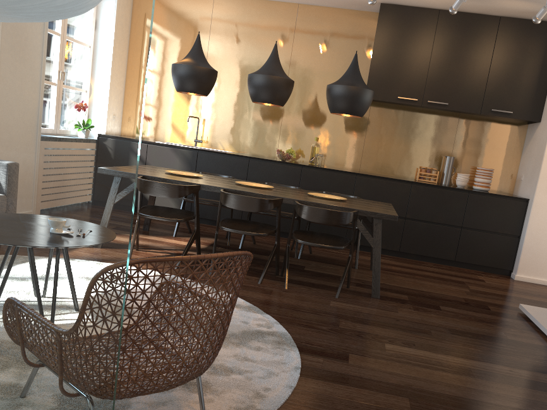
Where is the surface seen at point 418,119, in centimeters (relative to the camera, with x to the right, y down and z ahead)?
(177, -105, 693)

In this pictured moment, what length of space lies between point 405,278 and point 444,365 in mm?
2244

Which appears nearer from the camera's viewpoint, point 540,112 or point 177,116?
point 540,112

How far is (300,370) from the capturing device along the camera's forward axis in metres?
2.75

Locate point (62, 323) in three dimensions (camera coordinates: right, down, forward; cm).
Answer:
(-37, 21, 97)

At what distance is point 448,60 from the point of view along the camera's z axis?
251 inches

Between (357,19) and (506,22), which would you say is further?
(357,19)

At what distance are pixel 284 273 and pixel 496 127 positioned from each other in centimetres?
360

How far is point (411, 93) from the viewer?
647 cm

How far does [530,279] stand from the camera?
607cm

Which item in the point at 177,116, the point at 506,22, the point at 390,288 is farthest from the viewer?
the point at 177,116

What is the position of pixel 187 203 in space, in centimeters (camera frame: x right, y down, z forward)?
(-103, -1, 677)

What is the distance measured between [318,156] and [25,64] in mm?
6011

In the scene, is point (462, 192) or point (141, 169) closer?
point (141, 169)

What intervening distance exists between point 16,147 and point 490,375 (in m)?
2.88

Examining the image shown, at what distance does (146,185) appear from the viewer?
14.3ft

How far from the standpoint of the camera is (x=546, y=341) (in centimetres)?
391

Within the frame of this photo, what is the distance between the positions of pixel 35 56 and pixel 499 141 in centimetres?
667

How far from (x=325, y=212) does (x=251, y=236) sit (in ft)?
6.02

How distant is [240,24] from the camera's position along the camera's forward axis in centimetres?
718

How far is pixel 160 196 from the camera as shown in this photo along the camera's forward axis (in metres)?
4.36

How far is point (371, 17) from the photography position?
6922mm

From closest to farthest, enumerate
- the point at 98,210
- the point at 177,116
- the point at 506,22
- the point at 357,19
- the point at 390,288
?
the point at 98,210 → the point at 390,288 → the point at 506,22 → the point at 357,19 → the point at 177,116
